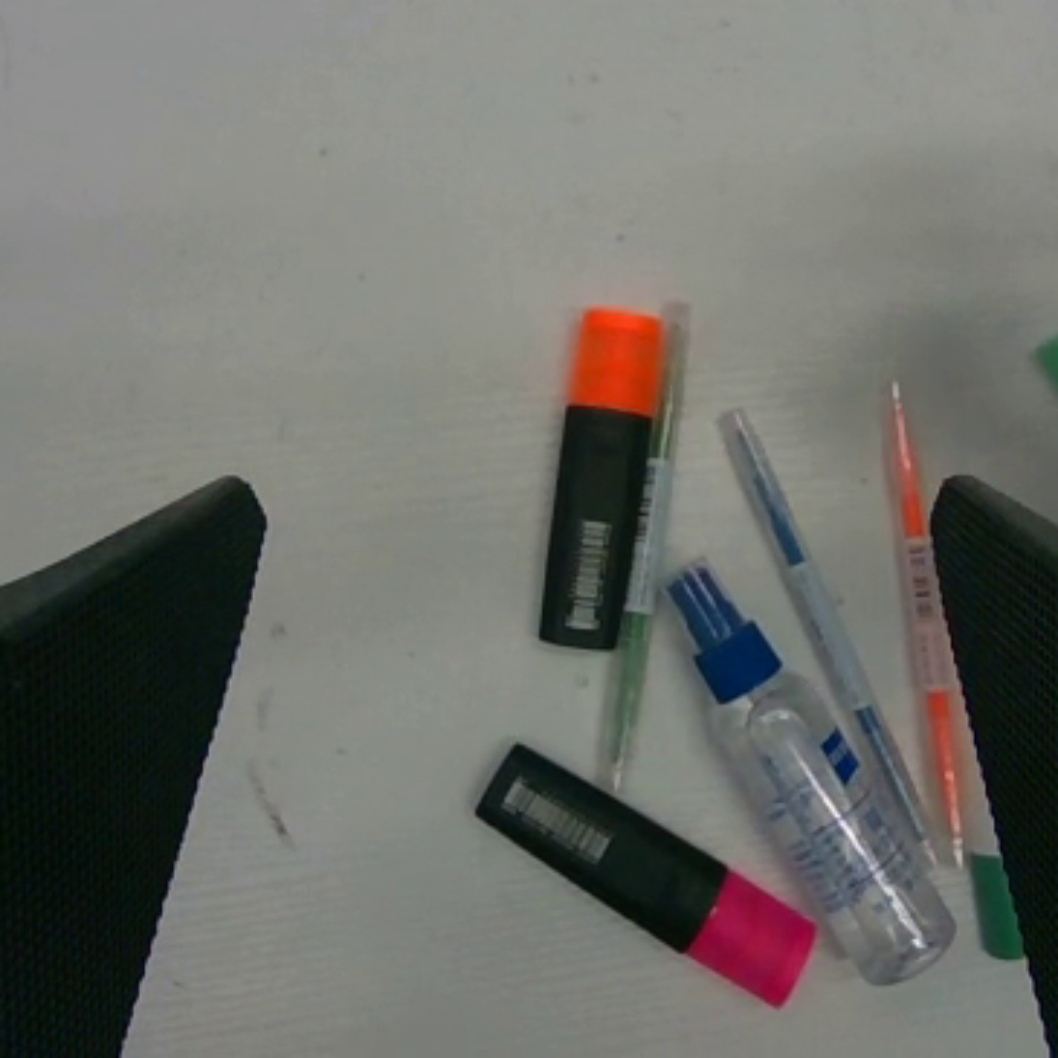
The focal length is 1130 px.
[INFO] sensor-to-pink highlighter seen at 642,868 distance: 31.7 cm.
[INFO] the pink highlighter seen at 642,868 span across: 2.6 cm.
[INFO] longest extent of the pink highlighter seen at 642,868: 10.4 cm.
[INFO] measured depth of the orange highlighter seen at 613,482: 34.1 cm.
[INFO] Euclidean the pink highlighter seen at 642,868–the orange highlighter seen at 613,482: 11.0 cm.
